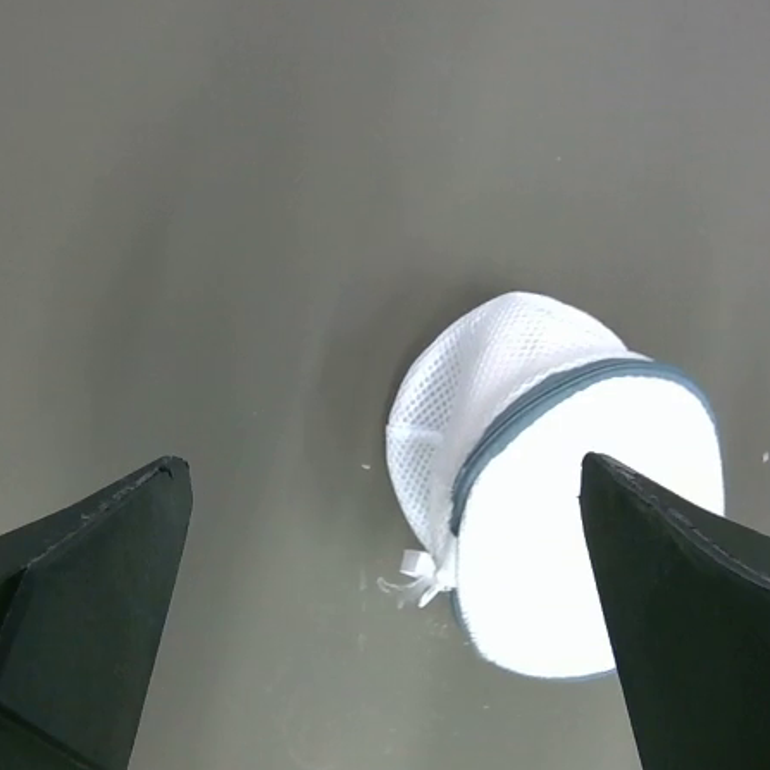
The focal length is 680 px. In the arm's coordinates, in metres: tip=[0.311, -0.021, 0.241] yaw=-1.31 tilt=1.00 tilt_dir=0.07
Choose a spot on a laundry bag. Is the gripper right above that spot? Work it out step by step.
Laundry bag: pixel (527, 385)
Going straight down, the gripper lands at: (268, 460)
Gap right in the picture ≈ 0.101 m
Gap up in the picture ≈ 0.033 m
Picture right, in the arm's axes = (cos(yaw), sin(yaw)) = (cos(-1.31), sin(-1.31)) = (0.258, -0.966)
Picture up, in the arm's axes = (-sin(yaw), cos(yaw)) = (0.966, 0.258)
Move = gap right × picture right + gap up × picture up = 0.101 × (0.258, -0.966) + 0.033 × (0.966, 0.258) = (0.058, -0.089) m
New position = tip + move = (0.311, -0.021) + (0.058, -0.089) = (0.369, -0.110) m
Distance to move = √(0.058² + (-0.089)²) = 0.106 m
Lined up (within 0.02 m)? 0.106 ≥ 0.02, so no
